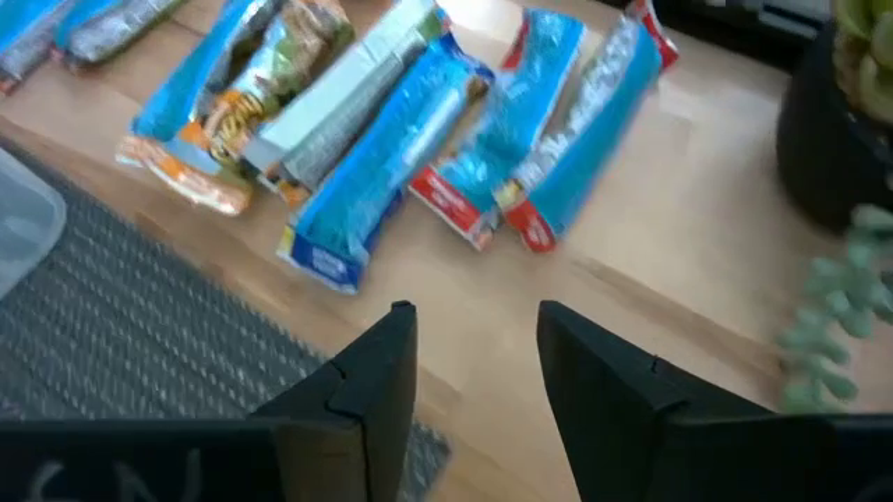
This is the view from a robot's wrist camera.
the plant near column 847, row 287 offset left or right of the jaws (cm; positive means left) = -12.3
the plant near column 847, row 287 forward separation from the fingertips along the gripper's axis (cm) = 3.9
